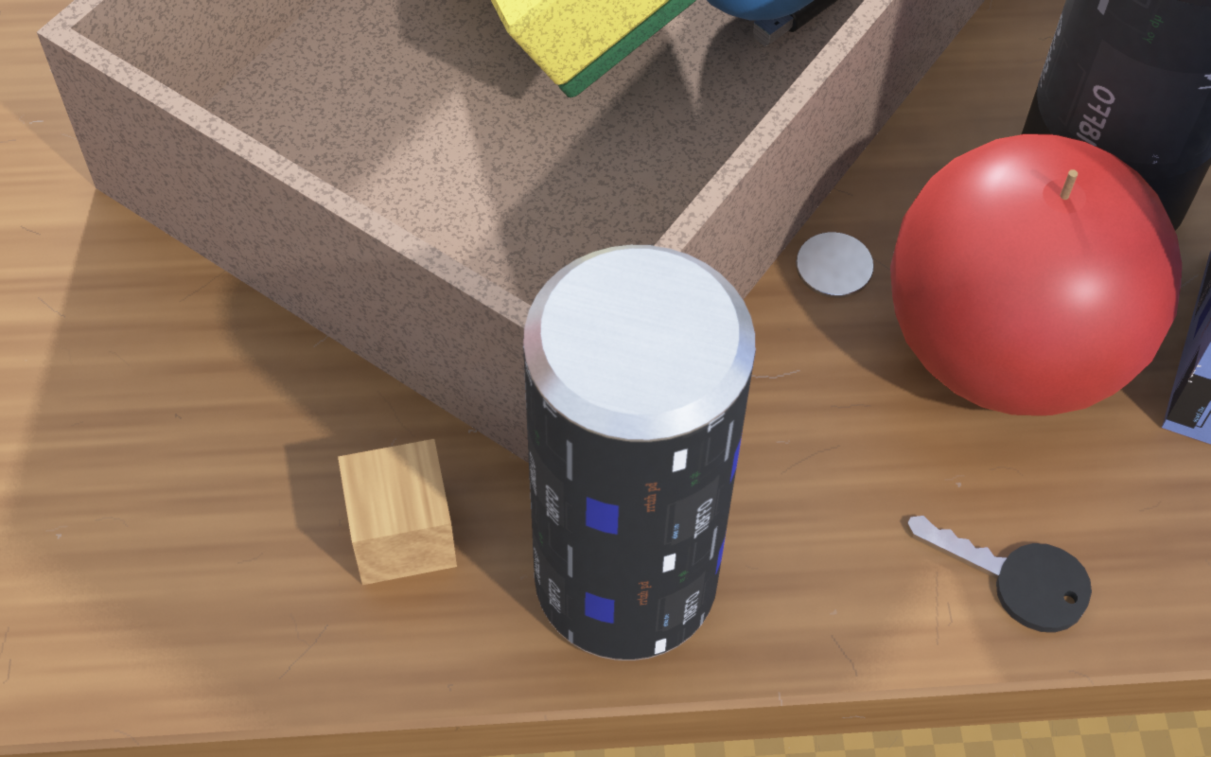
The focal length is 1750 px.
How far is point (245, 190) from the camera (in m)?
0.51
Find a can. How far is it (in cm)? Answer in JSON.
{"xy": [633, 444], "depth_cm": 38.7}
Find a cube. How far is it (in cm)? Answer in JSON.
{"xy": [397, 511], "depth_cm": 48.9}
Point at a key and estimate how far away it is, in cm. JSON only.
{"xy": [1021, 577], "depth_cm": 50.8}
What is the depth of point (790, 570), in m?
0.51
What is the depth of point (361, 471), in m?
0.50
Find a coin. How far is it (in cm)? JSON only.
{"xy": [834, 265], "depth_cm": 56.7}
